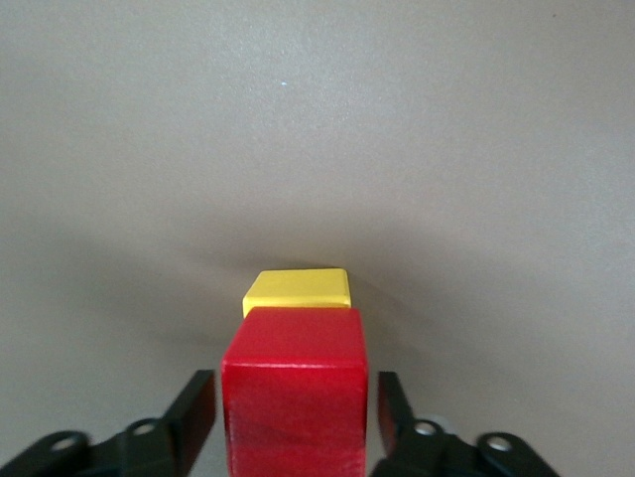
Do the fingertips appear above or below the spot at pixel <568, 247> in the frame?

The fingertips appear below the spot at pixel <568, 247> in the frame.

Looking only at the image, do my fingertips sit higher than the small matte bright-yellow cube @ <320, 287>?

No.

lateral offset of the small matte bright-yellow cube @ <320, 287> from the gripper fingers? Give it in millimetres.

Looks like 10 millimetres to the right.

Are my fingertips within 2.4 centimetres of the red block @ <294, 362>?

No.

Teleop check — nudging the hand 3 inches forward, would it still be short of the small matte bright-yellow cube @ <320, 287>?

No.

